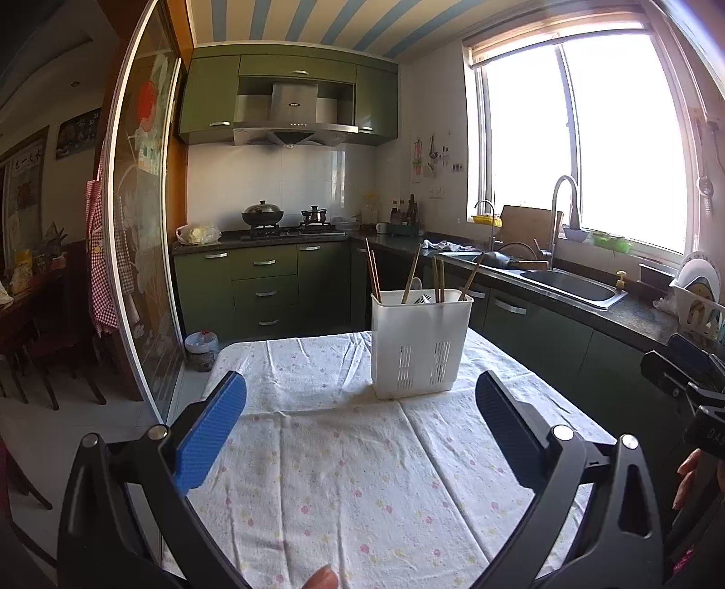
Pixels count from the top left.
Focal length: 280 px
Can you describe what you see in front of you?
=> I see a kitchen with green cabinets, a stove under a range hood, a sink by a bright window, and a table with a floral cloth holding a white container of chopsticks and other utensils between my gripper's fingers.
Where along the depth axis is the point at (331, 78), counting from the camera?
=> 67.0 inches
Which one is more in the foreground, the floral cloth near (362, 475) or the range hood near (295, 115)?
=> the floral cloth
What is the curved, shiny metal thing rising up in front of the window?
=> It is a kitchen faucet.
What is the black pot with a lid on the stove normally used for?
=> It is normally used for cooking food.
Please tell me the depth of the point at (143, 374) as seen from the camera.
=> 35.1 inches
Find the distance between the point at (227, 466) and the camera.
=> 10.3 inches
